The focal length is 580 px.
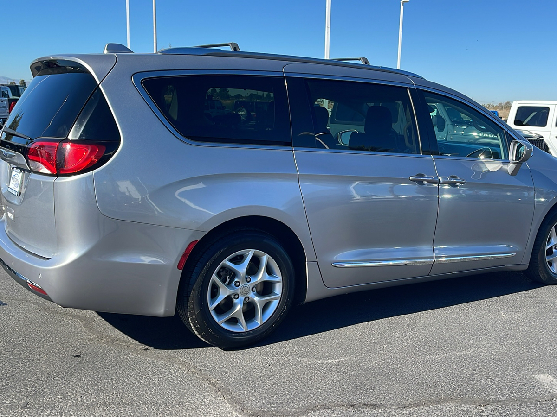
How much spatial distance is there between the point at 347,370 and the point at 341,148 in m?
1.46

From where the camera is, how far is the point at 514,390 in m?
3.16

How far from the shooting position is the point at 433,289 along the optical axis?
5.06m

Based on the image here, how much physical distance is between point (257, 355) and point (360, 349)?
0.67m

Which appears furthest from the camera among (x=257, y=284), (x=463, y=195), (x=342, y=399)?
(x=463, y=195)

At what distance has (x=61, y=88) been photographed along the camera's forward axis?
11.3 ft

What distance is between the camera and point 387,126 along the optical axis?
4.18 m

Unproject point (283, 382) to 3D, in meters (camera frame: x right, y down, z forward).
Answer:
(0.03, 0.97, 3.21)

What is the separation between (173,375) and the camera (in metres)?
3.26

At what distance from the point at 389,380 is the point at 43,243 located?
6.92ft

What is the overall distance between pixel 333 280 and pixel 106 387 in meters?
1.60

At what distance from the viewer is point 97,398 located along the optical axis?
298cm

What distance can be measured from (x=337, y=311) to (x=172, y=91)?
2.11 metres

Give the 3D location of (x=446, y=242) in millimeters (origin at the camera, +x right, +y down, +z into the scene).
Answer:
(1293, 258, 4375)

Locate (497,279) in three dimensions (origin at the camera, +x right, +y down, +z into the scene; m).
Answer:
(2.11, 0.69, 5.47)

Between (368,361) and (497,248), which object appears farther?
(497,248)

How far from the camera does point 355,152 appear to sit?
3.94m

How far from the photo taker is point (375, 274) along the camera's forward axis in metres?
4.08

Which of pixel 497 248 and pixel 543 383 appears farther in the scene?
pixel 497 248

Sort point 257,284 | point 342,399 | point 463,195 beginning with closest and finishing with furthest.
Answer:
1. point 342,399
2. point 257,284
3. point 463,195

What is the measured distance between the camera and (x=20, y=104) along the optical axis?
3828 millimetres

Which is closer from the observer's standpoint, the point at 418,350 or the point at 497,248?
the point at 418,350

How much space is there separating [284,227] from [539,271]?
106 inches
